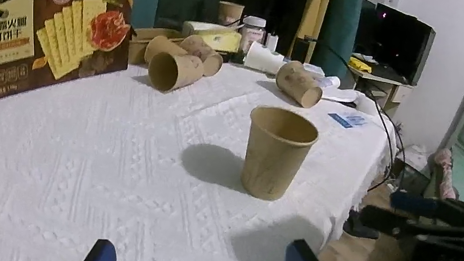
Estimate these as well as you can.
Is the width of the plain brown paper cup seen at (292,143) above 3 cm?

Yes

Which one is less deep in the scene, the plain brown paper cup seen at (292,143) or the box seen at (42,17)? Tell me briefly.

Looks like the plain brown paper cup.

Need the plain brown paper cup seen at (292,143)'s length. Answer in a sentence.

That's around 10.4 cm.

How far is the plain brown paper cup seen at (292,143) away from the box seen at (42,17)? Answer in a sentence.

They're about 44.3 cm apart.

